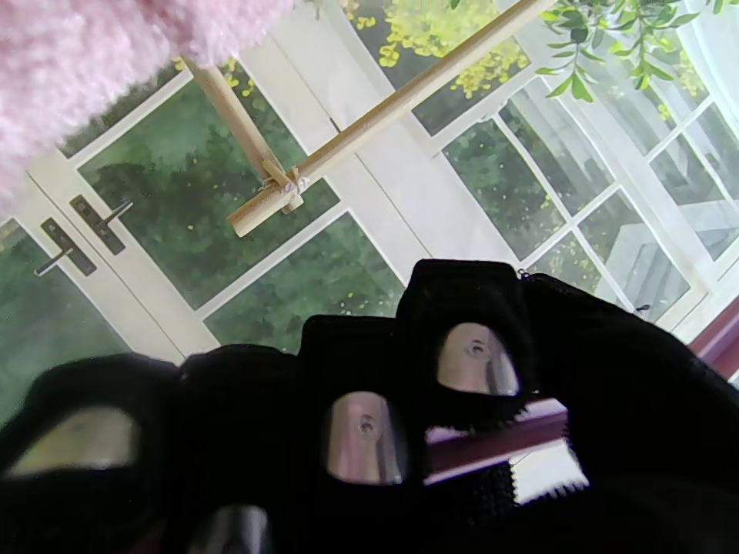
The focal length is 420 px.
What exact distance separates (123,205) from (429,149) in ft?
1.182

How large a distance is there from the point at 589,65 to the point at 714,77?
7.73 inches

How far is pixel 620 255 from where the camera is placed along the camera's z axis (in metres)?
0.573

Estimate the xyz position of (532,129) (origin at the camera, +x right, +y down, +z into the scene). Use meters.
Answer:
(0.207, -0.188, 0.552)

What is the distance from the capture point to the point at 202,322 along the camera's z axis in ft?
1.578

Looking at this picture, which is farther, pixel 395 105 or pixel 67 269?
pixel 67 269

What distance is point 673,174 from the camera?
59.5 cm

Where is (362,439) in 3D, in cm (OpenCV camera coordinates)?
(-0.1, 2.9, 7.5)

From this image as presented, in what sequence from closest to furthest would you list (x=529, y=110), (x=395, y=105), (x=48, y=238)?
(x=395, y=105) < (x=48, y=238) < (x=529, y=110)

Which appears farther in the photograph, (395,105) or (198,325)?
(198,325)

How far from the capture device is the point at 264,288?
486mm

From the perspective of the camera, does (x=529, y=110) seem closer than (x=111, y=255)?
No

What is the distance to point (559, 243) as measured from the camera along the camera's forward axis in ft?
1.827

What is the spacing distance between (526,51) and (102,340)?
626 mm

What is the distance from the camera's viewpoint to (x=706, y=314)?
59.7 centimetres

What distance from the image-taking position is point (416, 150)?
51.7 cm

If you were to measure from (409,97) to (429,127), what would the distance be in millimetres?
252

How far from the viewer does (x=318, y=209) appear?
19.20 inches

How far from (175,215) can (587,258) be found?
0.512m

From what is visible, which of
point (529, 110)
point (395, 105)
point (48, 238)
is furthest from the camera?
point (529, 110)

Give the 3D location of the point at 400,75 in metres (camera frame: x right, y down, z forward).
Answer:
(0.036, -0.241, 0.505)

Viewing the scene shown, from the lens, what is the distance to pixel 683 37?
0.599 metres

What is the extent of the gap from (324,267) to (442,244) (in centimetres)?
14.8
